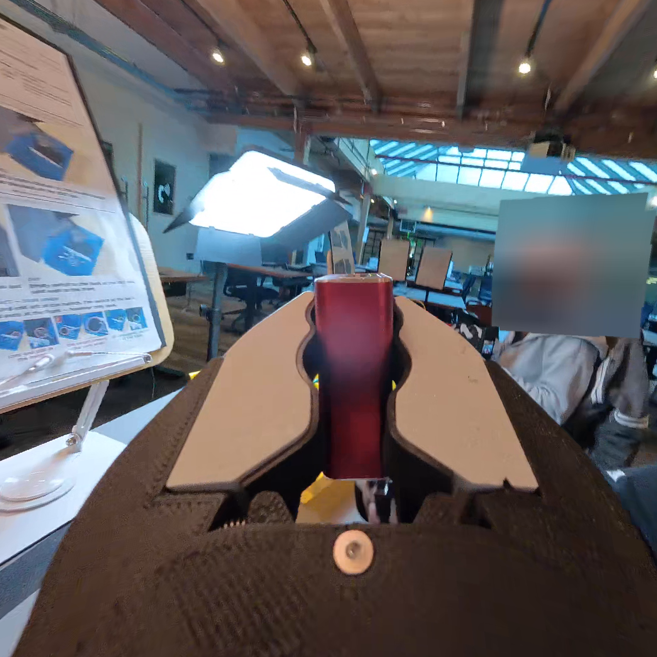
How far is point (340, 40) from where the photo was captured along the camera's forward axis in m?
3.405

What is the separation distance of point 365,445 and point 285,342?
42 millimetres

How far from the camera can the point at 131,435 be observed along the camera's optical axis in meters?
0.587

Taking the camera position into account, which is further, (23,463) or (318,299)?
(23,463)

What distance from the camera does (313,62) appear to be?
4348mm

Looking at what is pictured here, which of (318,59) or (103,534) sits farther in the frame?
(318,59)

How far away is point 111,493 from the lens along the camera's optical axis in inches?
2.56

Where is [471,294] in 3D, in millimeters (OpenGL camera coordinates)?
(2077, 497, -4636)

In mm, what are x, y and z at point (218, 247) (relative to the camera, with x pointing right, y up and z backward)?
(-253, 192, -807)

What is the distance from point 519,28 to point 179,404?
454.7 cm

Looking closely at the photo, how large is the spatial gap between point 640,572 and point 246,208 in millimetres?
777

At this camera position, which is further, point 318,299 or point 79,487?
point 79,487

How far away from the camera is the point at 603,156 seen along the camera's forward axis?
4121mm

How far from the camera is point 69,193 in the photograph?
44.9 centimetres

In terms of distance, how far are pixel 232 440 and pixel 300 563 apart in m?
0.030

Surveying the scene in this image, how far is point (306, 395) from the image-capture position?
3.25 inches

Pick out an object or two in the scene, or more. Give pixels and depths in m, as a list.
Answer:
- stand (43, 248): 0.410 m
- red switch (353, 378): 0.103 m
- seated person (561, 378): 0.944 m

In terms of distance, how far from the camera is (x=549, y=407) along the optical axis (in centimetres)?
94.8
